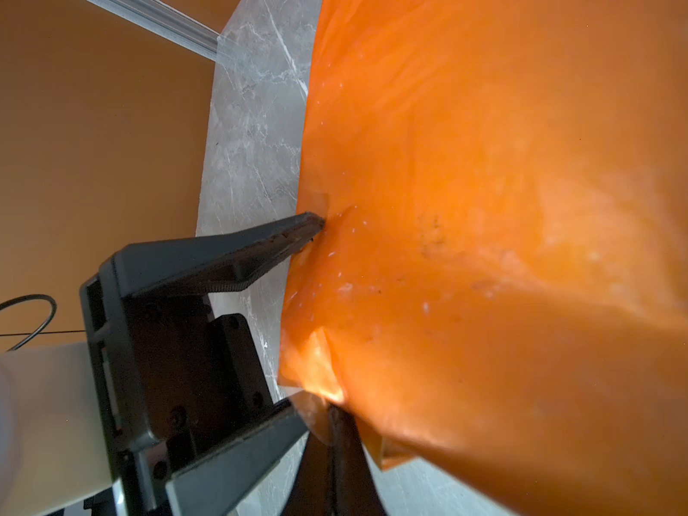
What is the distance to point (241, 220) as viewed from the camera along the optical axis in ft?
1.37

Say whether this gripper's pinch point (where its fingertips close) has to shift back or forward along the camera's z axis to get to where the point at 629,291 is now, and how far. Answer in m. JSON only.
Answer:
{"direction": "back", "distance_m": 0.052}

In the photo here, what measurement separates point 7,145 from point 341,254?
721mm

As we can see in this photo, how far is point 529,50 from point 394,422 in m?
0.08

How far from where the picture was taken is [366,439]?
0.08m

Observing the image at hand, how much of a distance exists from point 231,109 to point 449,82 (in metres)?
0.53

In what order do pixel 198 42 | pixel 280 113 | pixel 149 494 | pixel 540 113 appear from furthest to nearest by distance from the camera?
pixel 198 42
pixel 280 113
pixel 149 494
pixel 540 113

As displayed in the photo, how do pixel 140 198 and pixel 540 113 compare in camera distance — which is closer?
pixel 540 113

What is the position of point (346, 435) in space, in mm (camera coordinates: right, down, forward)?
(1, 44, 77)

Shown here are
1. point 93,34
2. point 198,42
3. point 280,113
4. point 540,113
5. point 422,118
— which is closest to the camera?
point 540,113

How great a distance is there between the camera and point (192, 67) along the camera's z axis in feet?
2.10

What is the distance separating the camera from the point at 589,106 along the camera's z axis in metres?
0.05

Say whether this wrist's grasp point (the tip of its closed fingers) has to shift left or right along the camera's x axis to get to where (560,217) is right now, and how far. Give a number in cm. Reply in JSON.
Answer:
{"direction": "right", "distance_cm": 4.0}

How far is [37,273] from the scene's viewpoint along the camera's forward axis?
515mm

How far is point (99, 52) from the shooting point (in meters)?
0.54

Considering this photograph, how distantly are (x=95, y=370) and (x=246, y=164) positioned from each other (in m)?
0.36

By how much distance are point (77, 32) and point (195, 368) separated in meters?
0.74

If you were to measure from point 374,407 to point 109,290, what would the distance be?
0.11 meters

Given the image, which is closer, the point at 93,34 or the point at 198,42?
the point at 93,34

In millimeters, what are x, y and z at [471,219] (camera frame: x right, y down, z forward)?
(27, -8, 62)

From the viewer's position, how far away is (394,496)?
178mm

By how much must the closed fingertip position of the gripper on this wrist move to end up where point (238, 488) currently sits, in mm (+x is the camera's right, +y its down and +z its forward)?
(-33, 24, 2)

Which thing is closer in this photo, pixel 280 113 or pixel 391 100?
pixel 391 100

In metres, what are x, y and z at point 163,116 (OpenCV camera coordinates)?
(-0.395, -0.289, 0.610)

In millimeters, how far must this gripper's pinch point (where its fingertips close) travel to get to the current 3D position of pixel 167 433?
63

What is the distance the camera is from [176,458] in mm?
113

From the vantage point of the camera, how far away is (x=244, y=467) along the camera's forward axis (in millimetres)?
99
